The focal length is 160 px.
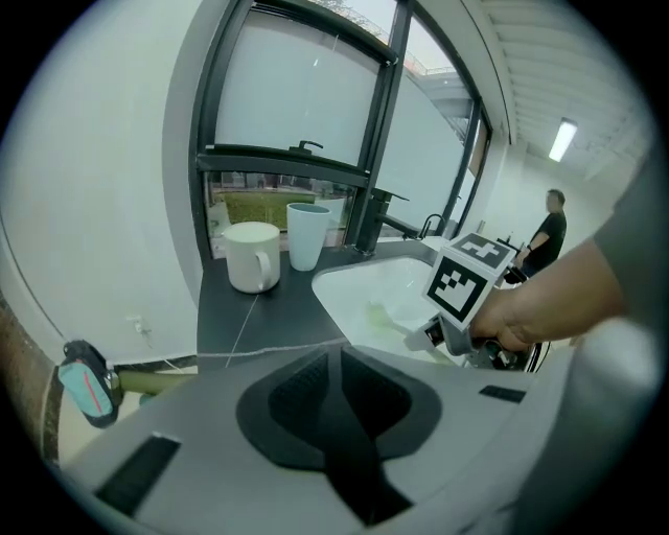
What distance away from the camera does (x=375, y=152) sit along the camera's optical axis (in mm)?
834

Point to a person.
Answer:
(551, 226)

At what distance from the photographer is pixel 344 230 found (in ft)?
3.72

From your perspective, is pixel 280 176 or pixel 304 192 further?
pixel 304 192

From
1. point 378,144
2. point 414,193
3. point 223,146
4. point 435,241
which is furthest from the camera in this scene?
point 435,241

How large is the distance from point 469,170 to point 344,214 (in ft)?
7.57

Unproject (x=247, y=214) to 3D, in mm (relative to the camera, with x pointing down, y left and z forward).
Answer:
(-258, 443, 716)

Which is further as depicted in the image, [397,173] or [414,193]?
[414,193]

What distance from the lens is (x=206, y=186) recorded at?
0.54 metres

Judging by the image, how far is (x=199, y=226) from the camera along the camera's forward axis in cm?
55.8

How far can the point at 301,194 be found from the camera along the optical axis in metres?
0.81

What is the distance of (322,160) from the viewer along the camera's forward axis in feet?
2.35

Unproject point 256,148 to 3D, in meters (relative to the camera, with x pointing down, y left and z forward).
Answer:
(-0.489, 0.327, 0.530)

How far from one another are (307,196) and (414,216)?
47.26 inches

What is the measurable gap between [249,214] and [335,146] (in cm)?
59.5

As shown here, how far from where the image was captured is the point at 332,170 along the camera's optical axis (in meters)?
0.76

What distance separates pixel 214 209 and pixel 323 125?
0.69 metres

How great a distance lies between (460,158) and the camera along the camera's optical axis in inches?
57.87
